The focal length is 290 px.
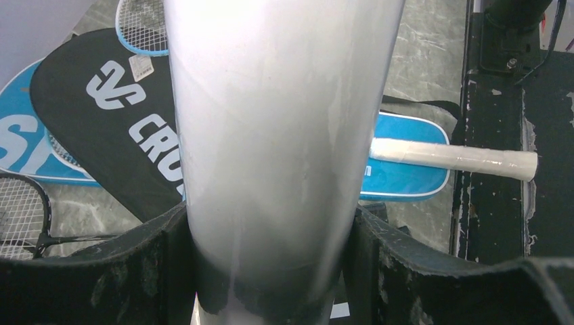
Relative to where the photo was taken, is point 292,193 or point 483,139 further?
point 483,139

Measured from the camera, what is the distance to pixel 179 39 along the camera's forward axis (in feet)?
0.228

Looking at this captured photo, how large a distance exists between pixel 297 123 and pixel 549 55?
43.4cm

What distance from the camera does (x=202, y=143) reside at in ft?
0.254

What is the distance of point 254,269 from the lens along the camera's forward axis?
0.091 metres

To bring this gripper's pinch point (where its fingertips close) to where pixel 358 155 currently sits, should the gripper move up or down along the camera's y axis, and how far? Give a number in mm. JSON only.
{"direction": "up", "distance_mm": 20}

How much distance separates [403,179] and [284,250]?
274mm

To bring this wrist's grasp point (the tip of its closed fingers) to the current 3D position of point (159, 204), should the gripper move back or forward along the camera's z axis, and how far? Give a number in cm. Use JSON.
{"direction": "forward", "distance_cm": 21.1}

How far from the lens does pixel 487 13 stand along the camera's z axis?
41.4cm

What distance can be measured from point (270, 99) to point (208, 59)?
17mm

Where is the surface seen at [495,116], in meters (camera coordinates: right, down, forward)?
(0.260, -0.059, 0.360)

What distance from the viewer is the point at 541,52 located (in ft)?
1.251

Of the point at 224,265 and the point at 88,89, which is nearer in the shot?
the point at 224,265

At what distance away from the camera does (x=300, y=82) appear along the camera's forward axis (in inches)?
2.56

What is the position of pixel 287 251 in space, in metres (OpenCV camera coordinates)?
(0.000, 0.026, 0.088)

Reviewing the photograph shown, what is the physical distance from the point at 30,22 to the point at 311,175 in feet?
2.239

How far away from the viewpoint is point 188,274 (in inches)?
4.31

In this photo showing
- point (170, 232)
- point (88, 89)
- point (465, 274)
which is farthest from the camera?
point (88, 89)

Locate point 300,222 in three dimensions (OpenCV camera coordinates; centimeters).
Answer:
(0.4, 1.7, 8.4)

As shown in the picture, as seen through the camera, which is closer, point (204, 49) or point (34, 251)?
point (204, 49)

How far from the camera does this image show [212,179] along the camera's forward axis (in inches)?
3.18

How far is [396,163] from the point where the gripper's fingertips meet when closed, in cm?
22.9

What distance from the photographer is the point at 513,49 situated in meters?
0.386

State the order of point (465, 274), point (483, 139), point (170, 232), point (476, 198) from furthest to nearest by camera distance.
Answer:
point (483, 139)
point (476, 198)
point (170, 232)
point (465, 274)

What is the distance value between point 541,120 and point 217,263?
0.421 m

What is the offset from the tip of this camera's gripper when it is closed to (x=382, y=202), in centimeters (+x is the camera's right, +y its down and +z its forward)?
(11.7, 2.6, 18.6)
